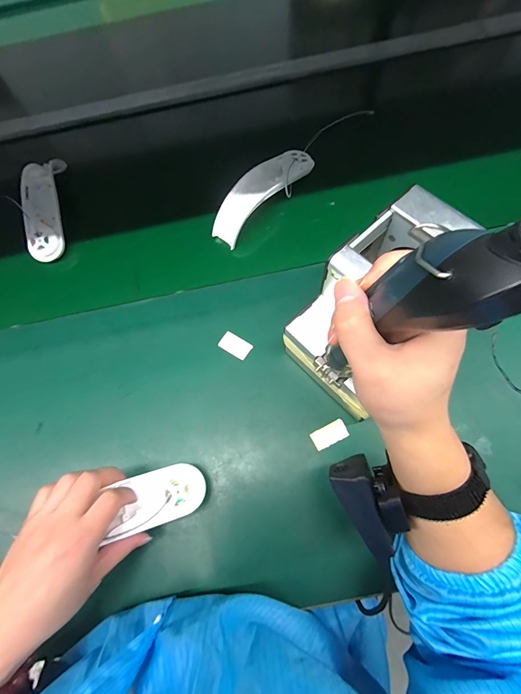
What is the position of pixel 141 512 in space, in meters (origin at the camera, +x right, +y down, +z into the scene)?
(-0.119, 0.166, 0.328)

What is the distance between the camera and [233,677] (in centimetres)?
22.8

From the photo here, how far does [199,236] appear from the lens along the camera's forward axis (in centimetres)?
51.7

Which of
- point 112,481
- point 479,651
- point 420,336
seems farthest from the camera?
point 112,481

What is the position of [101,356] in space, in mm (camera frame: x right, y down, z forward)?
(-214, 13, 440)

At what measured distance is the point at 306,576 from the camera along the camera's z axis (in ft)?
1.115

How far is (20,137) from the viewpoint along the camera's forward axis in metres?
0.605

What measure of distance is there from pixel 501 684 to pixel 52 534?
1.091 ft

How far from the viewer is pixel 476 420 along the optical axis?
381mm

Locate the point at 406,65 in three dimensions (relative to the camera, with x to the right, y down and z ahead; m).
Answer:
(0.369, -0.709, 0.824)

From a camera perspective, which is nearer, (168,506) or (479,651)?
(479,651)

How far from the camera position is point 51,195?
50.4 centimetres

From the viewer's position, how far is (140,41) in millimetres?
807

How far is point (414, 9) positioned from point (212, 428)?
3.834 ft

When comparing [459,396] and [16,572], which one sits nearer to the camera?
[16,572]

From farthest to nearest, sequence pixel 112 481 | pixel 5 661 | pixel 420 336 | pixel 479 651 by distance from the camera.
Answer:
pixel 112 481, pixel 5 661, pixel 479 651, pixel 420 336

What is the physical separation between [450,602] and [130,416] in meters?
0.361

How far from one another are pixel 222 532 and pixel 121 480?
123 mm

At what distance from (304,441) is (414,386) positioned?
0.214m

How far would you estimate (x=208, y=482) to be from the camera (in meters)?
0.379

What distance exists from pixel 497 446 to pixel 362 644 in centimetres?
28.6

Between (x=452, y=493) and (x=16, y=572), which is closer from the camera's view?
(x=452, y=493)

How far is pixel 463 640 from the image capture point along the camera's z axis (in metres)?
0.220
